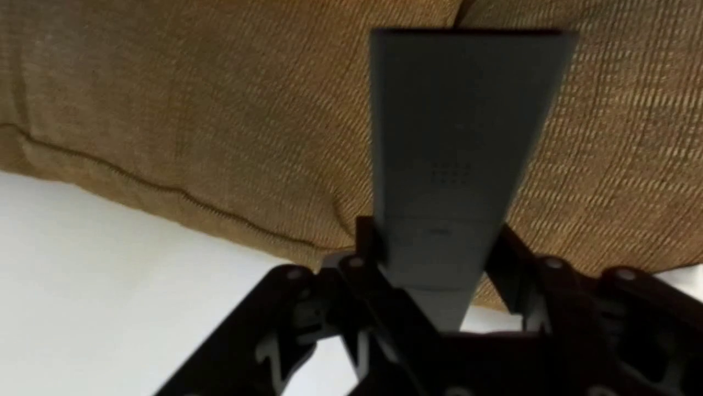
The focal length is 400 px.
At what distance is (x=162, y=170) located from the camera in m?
0.347

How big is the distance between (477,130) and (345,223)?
21.0 centimetres

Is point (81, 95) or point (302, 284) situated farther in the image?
point (81, 95)

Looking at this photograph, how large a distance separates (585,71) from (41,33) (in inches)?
15.63

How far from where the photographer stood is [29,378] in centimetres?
42.6

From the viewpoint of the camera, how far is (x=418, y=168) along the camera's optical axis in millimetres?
118

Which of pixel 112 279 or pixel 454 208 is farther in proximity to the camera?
pixel 112 279

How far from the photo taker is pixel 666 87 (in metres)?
0.232

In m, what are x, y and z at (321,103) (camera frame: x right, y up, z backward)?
(-0.022, 0.065, -0.270)

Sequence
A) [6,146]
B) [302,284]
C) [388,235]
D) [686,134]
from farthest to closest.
[6,146], [686,134], [388,235], [302,284]

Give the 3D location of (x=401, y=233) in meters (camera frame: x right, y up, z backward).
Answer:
(0.017, -0.012, -0.141)

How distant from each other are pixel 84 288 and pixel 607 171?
50.4cm

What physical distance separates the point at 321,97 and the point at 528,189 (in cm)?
15.0

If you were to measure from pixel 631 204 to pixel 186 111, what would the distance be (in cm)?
31.1

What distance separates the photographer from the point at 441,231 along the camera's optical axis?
0.455 feet

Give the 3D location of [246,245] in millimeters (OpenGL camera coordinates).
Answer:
(-99, -42, -369)

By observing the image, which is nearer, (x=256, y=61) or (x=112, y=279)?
(x=256, y=61)

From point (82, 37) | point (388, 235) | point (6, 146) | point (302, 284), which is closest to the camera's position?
point (302, 284)

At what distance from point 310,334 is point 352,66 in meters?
0.190

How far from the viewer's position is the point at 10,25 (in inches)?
12.73

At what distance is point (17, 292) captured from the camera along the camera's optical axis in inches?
17.00

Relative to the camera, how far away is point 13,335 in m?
0.428

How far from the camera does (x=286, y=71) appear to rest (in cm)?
26.8
